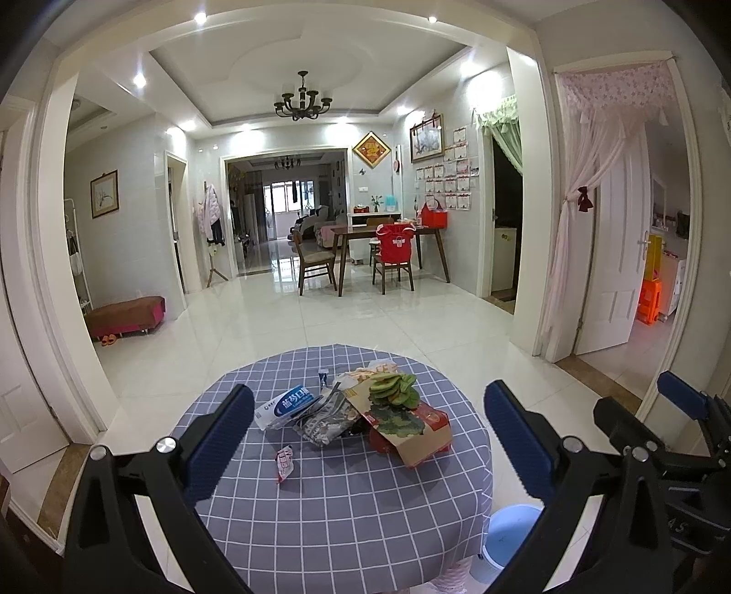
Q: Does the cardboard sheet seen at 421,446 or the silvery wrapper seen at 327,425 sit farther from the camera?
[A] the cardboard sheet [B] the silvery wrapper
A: B
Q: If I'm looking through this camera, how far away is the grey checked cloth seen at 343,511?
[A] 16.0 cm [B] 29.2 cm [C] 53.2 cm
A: B
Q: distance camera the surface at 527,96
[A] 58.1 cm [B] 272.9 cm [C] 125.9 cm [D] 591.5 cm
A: C
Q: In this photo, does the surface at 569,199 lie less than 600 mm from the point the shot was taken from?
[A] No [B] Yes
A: A
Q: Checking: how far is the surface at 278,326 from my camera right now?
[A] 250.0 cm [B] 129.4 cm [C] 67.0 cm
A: A
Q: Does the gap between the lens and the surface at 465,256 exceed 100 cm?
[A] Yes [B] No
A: A
